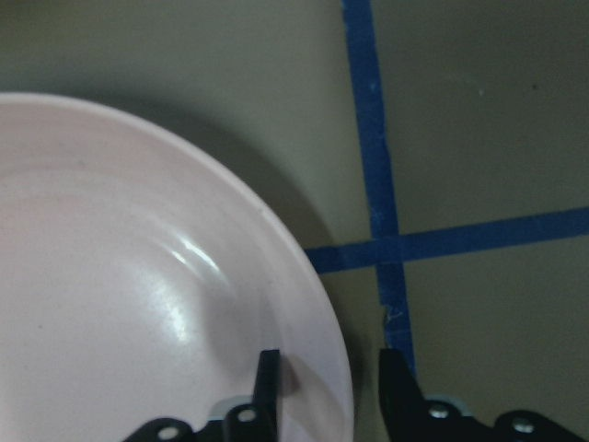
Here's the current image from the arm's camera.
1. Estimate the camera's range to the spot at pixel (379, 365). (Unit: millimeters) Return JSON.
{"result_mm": 151}
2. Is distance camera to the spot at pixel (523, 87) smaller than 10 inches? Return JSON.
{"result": true}
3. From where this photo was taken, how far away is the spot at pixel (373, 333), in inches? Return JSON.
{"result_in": 6.3}
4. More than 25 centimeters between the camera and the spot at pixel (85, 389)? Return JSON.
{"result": false}
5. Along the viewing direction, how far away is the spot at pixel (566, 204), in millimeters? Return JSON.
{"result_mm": 154}
